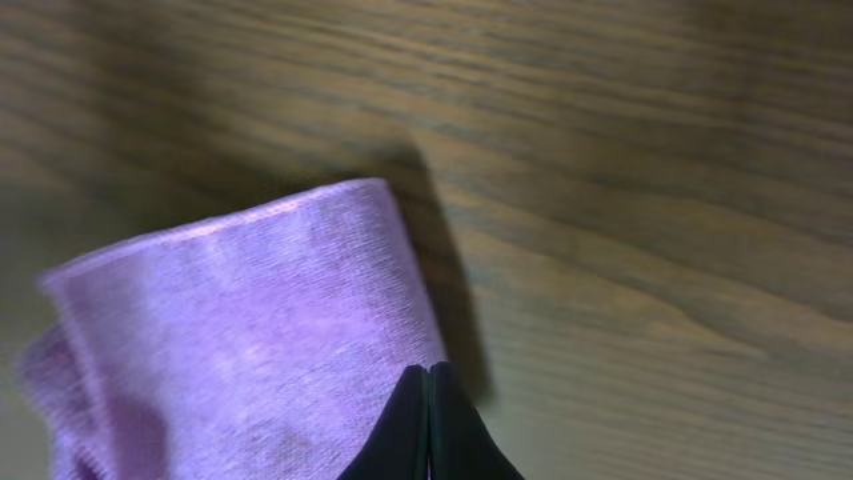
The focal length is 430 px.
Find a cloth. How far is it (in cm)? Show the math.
Location: (229, 348)
Endpoints: (40, 410), (429, 305)
Apparent size = √((429 - 40)² + (410 - 305)²) = 403 px
True size ≈ 16.7 cm
Distance from the camera = focal length × true size / apparent size = 430 × 16.7 / 403 = 17.8 cm
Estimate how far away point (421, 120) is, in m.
0.171
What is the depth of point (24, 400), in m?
0.200
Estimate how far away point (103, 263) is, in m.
0.174
